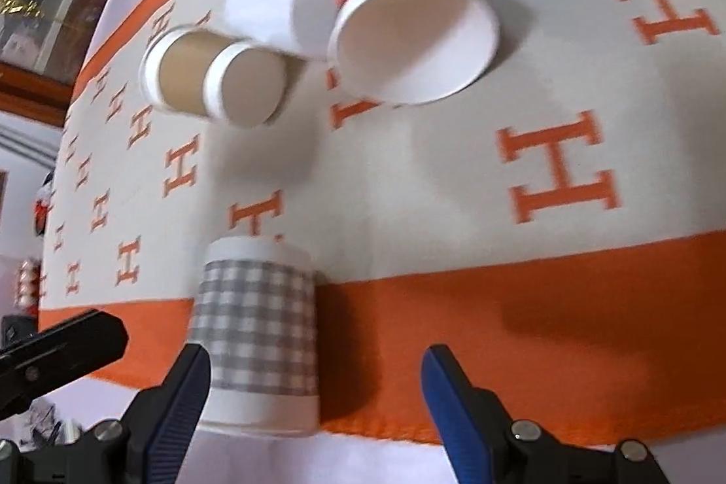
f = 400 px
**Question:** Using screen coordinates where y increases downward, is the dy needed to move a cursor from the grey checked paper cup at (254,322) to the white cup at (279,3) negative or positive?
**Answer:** negative

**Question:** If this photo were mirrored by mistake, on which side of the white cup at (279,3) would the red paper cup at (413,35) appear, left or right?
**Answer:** left

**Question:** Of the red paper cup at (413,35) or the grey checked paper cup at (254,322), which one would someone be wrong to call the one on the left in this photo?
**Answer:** the red paper cup

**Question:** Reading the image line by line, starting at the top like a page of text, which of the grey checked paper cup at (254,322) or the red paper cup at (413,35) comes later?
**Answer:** the grey checked paper cup

